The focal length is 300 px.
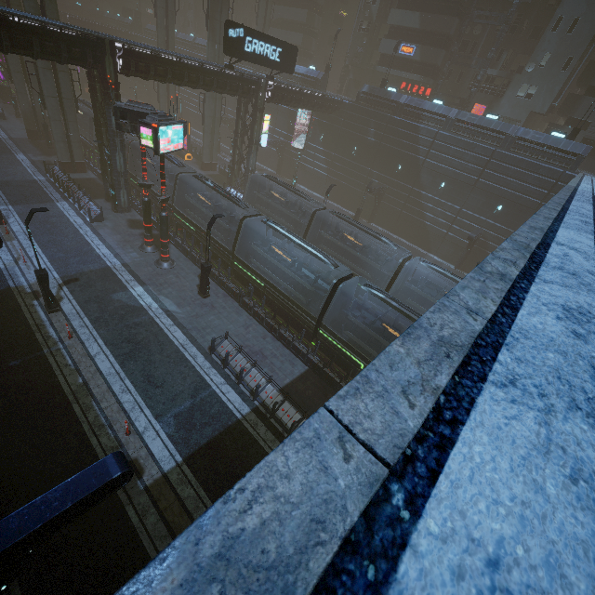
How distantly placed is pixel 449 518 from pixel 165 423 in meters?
14.2

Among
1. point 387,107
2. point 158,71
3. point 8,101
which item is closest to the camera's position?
point 158,71

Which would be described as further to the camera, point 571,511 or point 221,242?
point 221,242

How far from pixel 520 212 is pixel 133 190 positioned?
36997 millimetres

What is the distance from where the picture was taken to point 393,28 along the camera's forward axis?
130 feet

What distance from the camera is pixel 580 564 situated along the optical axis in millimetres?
833

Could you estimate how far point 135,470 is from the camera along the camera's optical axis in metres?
11.2

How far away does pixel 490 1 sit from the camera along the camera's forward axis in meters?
34.7

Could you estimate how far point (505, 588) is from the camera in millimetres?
749

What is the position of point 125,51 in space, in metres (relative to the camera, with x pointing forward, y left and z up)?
(19.81, 11.49, 16.38)

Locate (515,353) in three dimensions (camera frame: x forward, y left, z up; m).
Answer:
(1.63, -1.20, -0.31)

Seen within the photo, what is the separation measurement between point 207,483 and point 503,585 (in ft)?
42.8

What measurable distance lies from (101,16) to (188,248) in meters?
86.7

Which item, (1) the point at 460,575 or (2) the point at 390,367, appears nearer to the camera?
(1) the point at 460,575

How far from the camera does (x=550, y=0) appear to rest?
34594mm

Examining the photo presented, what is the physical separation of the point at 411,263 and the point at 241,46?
21.0m

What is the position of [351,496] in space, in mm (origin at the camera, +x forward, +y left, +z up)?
(812, -148, -544)

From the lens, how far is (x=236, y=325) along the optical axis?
18.5m

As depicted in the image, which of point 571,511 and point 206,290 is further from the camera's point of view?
point 206,290

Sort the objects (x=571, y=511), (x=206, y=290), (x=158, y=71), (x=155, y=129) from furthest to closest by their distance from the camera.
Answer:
1. (x=158, y=71)
2. (x=206, y=290)
3. (x=155, y=129)
4. (x=571, y=511)

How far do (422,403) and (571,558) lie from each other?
0.53 metres

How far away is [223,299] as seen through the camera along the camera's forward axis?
20.1m

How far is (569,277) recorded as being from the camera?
2.79m
